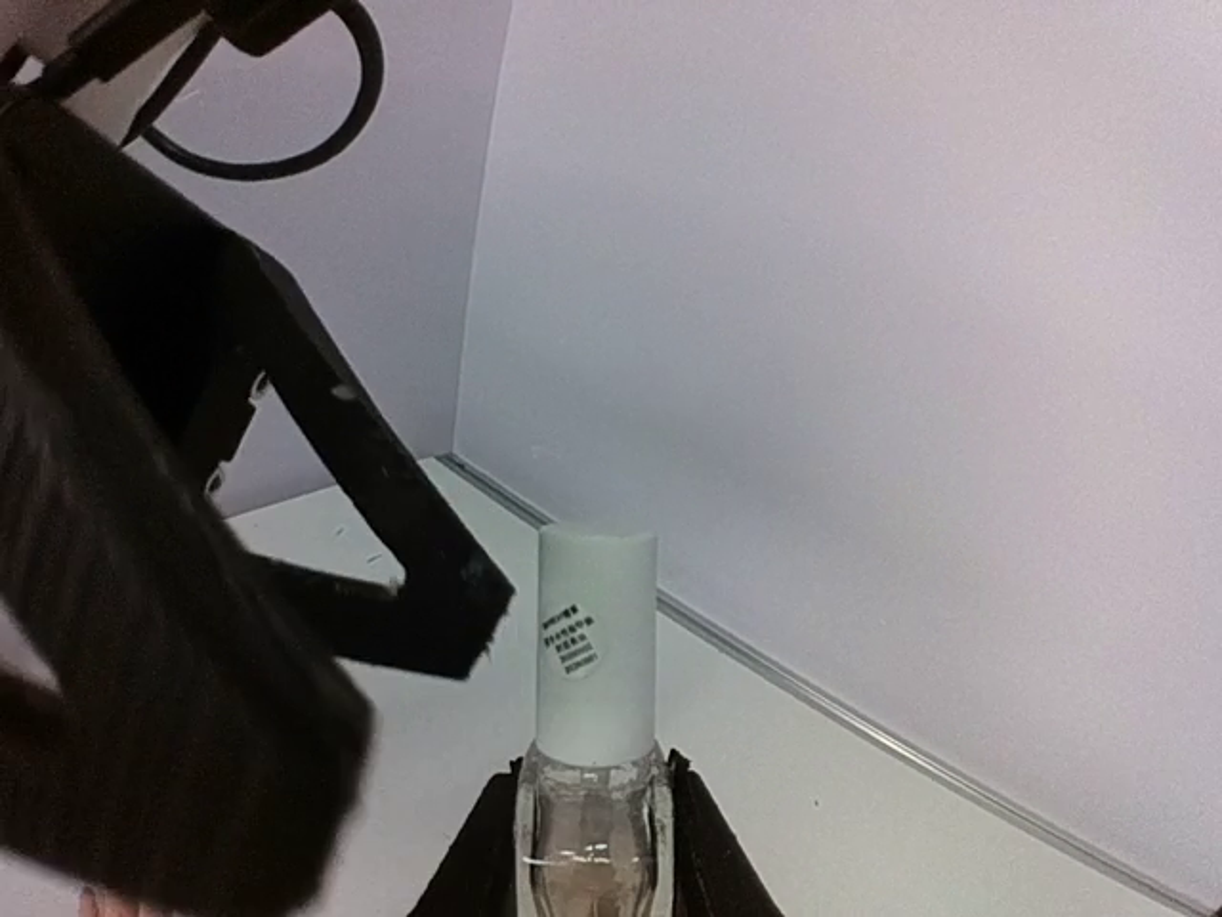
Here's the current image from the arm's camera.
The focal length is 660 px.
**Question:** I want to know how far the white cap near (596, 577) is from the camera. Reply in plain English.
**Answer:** In camera coordinates, the white cap near (596, 577) has a depth of 0.080 m.

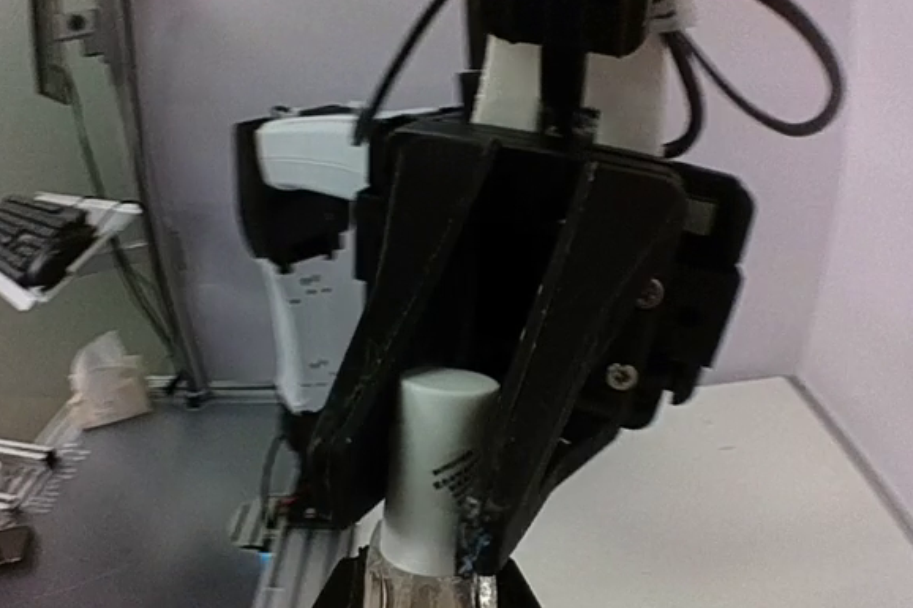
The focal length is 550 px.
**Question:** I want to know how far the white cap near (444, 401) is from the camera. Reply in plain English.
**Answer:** In camera coordinates, the white cap near (444, 401) has a depth of 0.076 m.

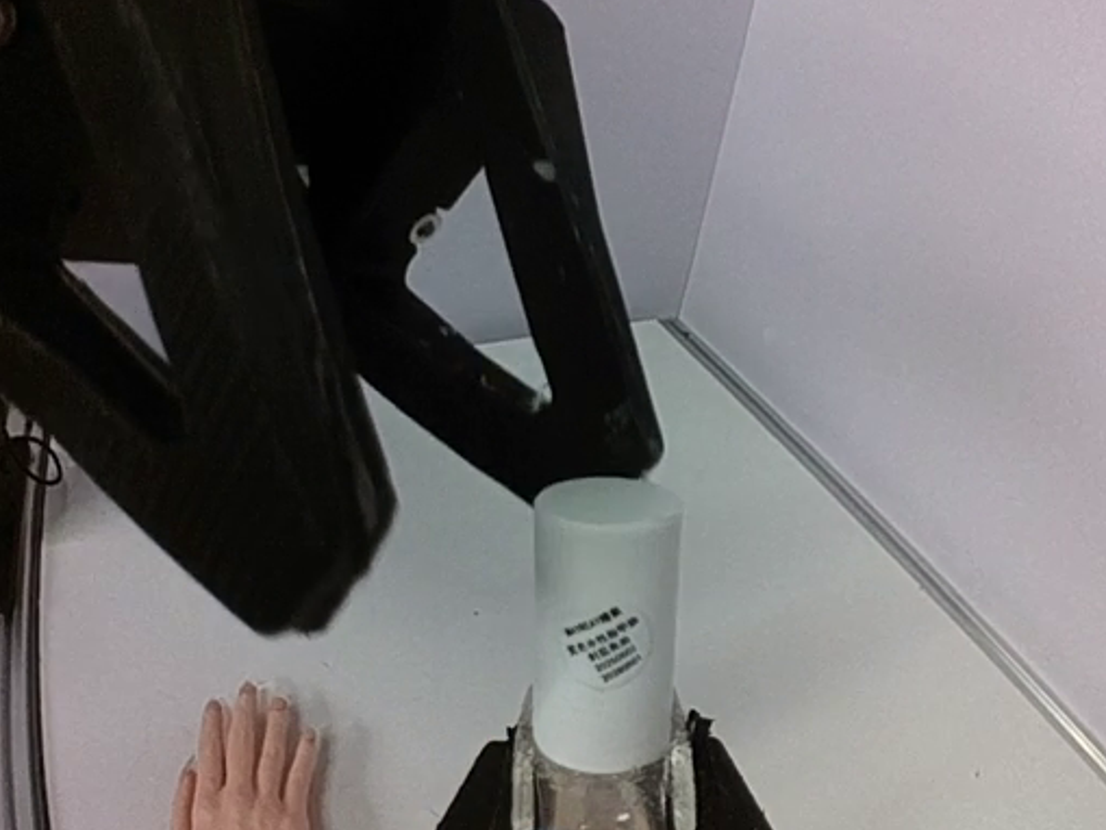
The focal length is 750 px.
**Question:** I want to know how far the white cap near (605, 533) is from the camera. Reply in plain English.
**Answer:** In camera coordinates, the white cap near (605, 533) has a depth of 0.076 m.

